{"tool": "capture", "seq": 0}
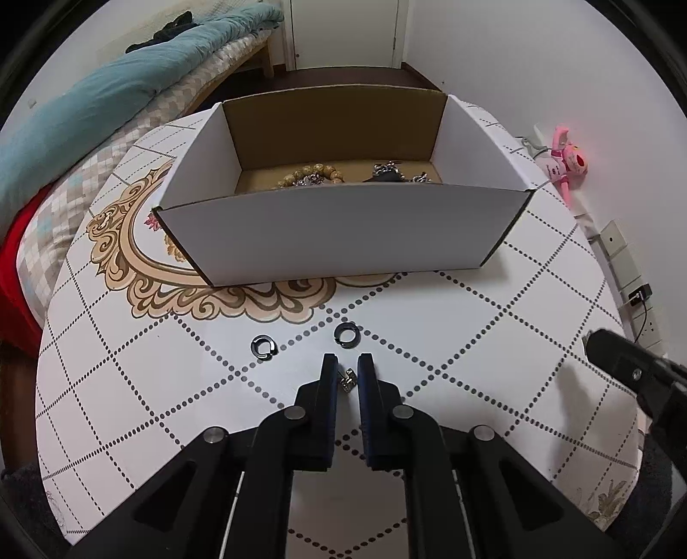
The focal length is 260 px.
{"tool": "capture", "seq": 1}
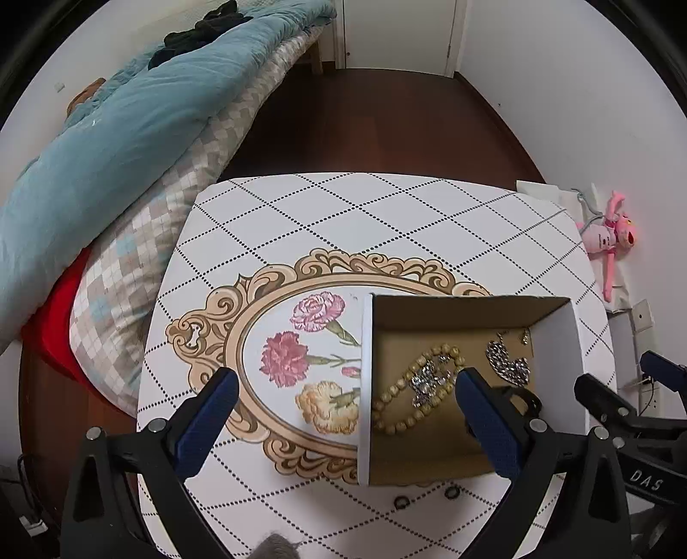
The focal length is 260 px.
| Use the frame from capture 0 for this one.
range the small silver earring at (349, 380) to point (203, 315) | 9 cm |
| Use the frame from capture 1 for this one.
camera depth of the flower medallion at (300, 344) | 23 cm |
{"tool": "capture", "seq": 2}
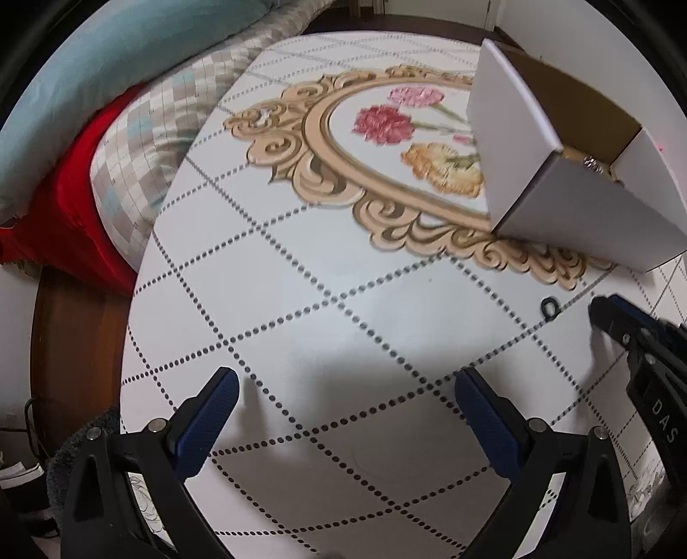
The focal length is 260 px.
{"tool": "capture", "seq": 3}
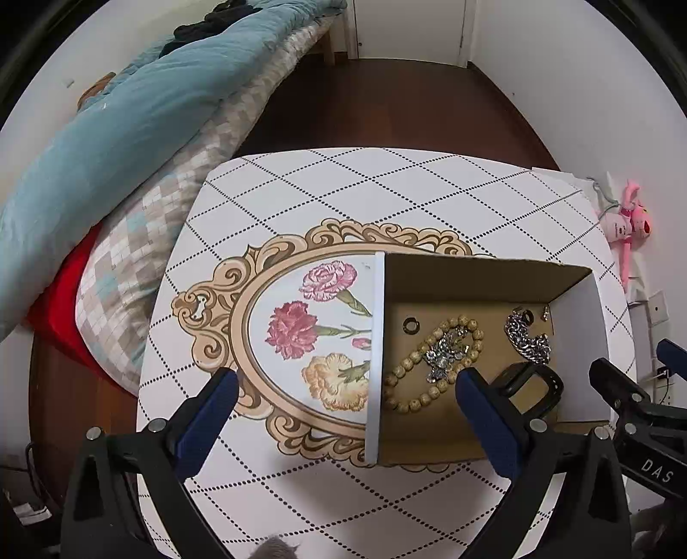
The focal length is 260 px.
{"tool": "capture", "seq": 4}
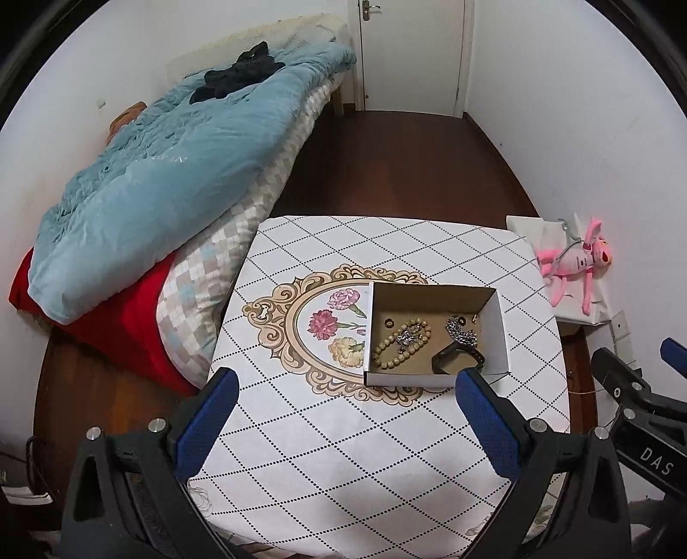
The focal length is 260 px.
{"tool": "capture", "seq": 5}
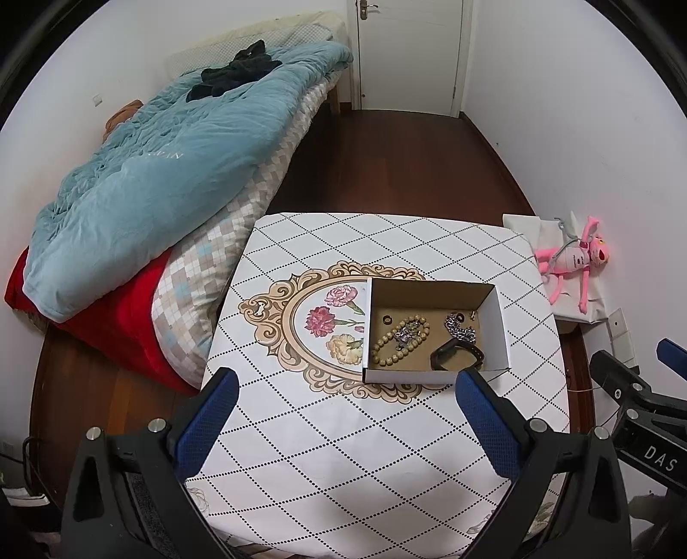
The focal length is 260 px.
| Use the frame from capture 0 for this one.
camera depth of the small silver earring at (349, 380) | 13 cm |
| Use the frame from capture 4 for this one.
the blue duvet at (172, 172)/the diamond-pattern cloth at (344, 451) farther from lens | the blue duvet |
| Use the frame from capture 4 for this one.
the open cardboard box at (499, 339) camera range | 30 cm |
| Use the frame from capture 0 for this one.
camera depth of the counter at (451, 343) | 14 cm |
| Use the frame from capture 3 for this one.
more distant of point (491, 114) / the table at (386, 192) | point (491, 114) |
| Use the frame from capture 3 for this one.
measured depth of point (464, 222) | 24 cm |
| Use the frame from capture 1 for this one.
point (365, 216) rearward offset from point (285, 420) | 8 cm |
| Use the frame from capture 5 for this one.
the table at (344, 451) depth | 28 cm |
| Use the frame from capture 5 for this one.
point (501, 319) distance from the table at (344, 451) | 26 cm |
